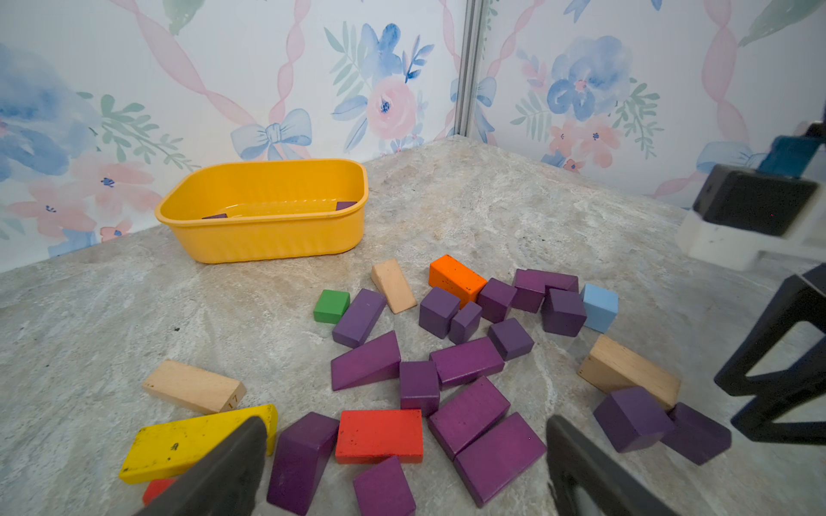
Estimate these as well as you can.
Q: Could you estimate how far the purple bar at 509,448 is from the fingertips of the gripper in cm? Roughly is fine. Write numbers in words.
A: Fourteen centimetres.
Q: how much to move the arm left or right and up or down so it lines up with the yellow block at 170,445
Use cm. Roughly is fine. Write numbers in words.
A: Left: sixteen centimetres, down: ten centimetres.
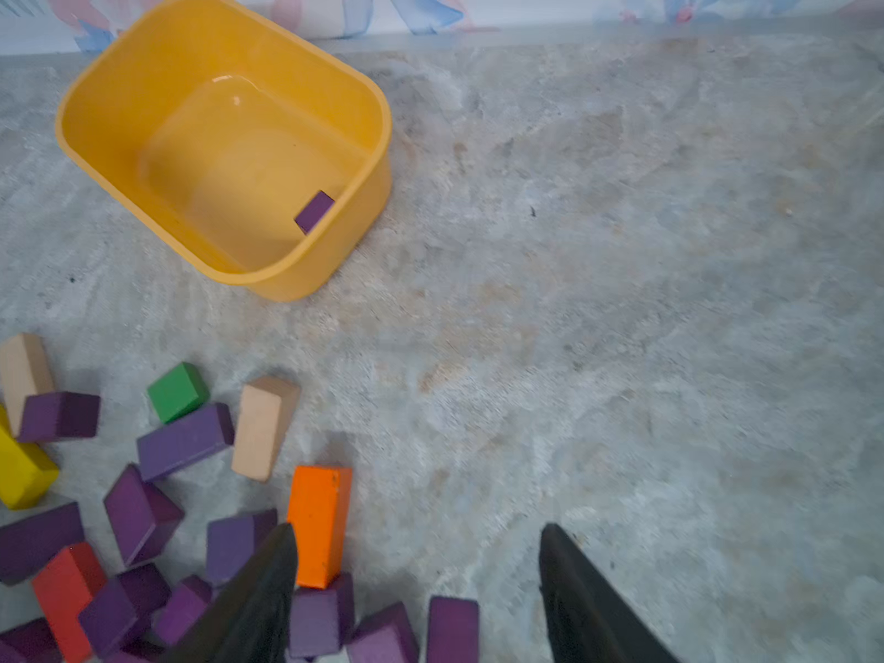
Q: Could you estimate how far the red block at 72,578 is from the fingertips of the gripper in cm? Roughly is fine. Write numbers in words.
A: Twenty-eight centimetres.
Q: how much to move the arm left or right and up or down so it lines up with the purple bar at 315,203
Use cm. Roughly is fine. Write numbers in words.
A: Left: eight centimetres, up: four centimetres.
